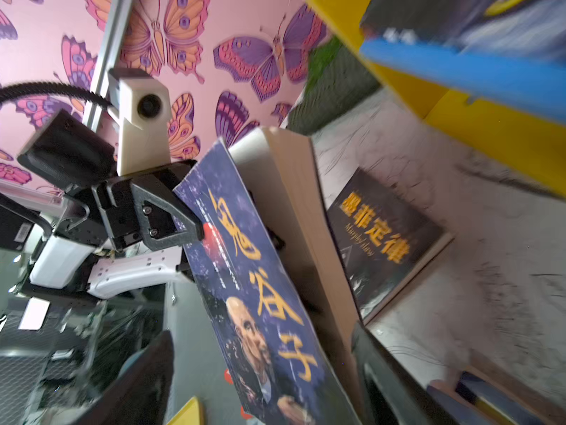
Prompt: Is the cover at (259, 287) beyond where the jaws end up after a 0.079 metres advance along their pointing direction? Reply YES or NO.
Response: NO.

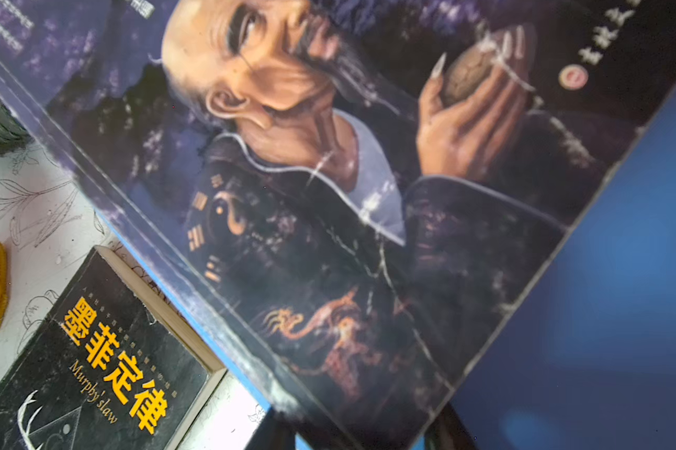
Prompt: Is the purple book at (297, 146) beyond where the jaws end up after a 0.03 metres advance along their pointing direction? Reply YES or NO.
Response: NO.

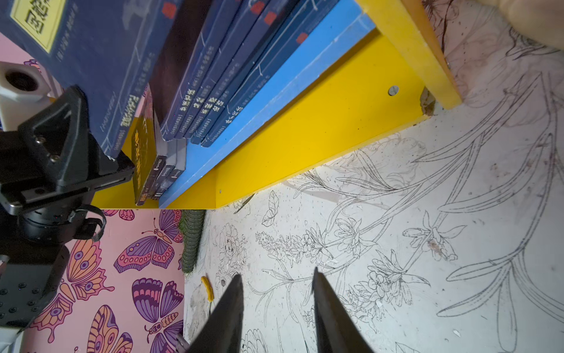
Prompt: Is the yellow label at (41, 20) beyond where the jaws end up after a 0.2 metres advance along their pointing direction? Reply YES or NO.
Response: NO.

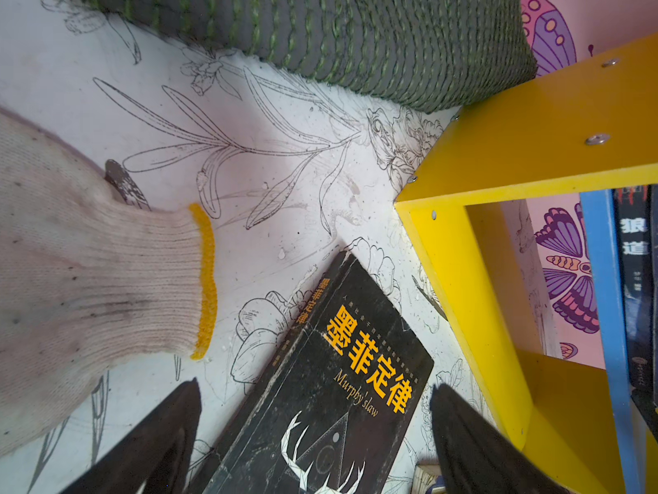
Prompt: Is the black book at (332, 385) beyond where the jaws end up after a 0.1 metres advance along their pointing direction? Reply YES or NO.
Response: NO.

